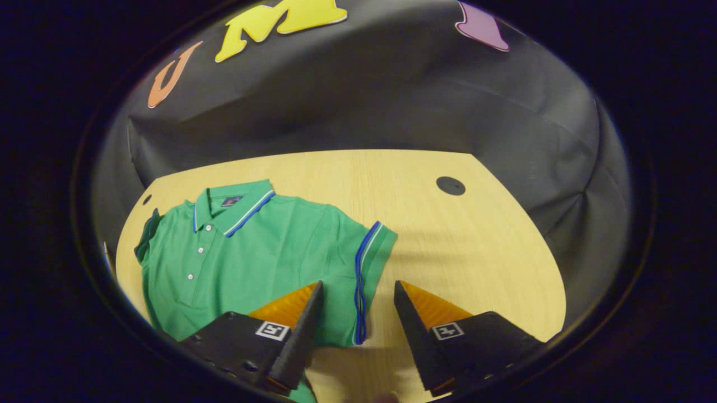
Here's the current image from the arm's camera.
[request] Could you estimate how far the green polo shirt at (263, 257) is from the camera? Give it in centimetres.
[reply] 16.8
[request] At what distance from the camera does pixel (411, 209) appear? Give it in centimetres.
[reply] 23.8
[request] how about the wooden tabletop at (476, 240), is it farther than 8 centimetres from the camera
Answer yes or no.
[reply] yes
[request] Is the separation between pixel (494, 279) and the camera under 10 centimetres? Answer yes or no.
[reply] no
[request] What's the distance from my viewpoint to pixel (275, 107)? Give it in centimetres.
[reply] 31.1
